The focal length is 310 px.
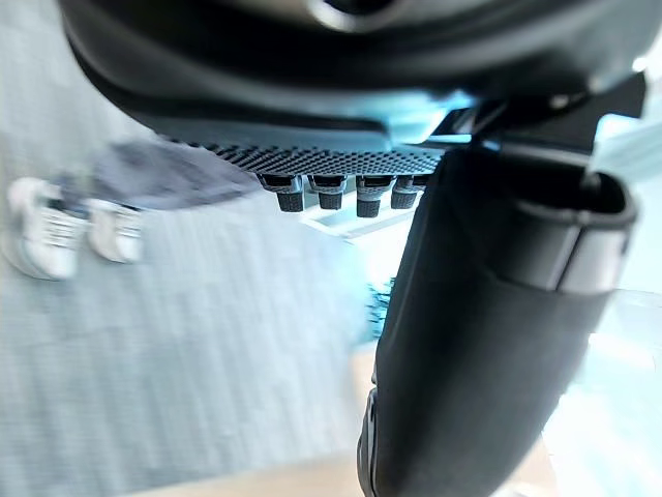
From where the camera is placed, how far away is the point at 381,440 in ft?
0.235

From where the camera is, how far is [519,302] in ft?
0.155

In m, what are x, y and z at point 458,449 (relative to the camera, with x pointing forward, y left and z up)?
(0.061, -0.022, -0.036)

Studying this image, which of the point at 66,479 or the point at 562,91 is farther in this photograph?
the point at 66,479

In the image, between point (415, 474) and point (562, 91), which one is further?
point (415, 474)

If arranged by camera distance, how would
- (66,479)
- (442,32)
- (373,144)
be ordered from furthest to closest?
(66,479) → (373,144) → (442,32)

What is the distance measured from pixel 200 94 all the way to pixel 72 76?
120.7cm

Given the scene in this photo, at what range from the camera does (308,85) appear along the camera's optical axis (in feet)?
0.142

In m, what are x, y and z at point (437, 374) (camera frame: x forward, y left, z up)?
(0.056, -0.017, -0.020)

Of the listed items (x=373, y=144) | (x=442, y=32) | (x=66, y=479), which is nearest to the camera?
(x=442, y=32)

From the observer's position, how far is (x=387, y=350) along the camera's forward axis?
0.066 metres

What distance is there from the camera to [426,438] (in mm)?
62

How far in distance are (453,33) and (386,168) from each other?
0.047 meters

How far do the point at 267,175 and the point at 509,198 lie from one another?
0.081 meters

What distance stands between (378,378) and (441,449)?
0.062 ft

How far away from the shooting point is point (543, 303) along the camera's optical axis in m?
0.047

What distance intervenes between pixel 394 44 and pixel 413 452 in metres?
0.072

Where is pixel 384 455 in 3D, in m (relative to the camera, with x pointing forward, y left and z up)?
(0.071, -0.009, -0.044)

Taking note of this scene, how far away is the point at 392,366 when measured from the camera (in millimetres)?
64

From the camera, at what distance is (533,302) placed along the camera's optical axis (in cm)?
4.7

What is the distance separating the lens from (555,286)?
4.5 cm

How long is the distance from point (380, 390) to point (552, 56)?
6.6cm
